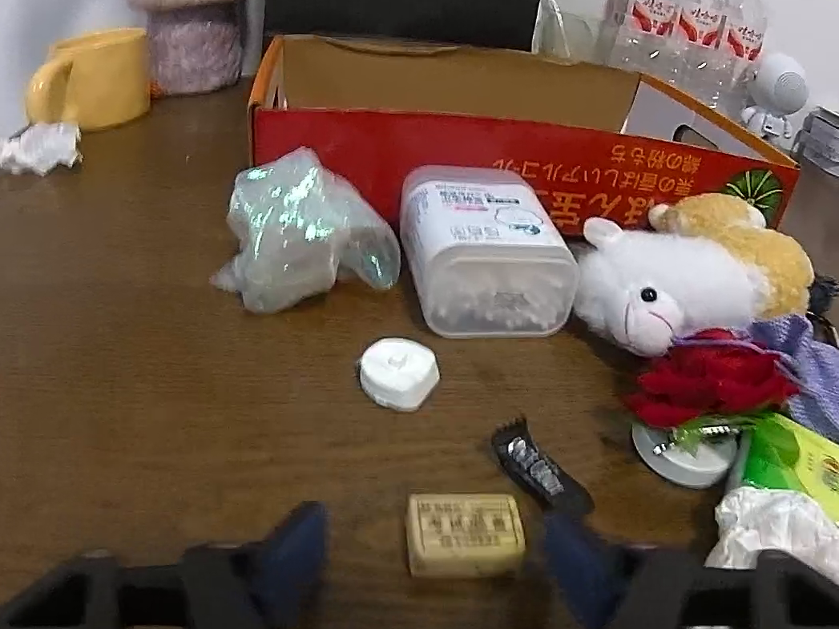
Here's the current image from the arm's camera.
Where along the depth axis is the yellow mug, counting from the camera? Tell me briefly.

Its depth is about 39.3 cm.

the small tan eraser how wide
Tell me briefly.

Approximately 3.2 cm.

Where along the depth axis is the small tan eraser, counting from the camera? Tell me briefly.

About 16.0 cm.

Camera distance of the cardboard box? Tell me briefly.

Roughly 28.5 cm.

Say the depth of the white tissue at (x=47, y=147). Tell me briefly.

That's 35.0 cm.

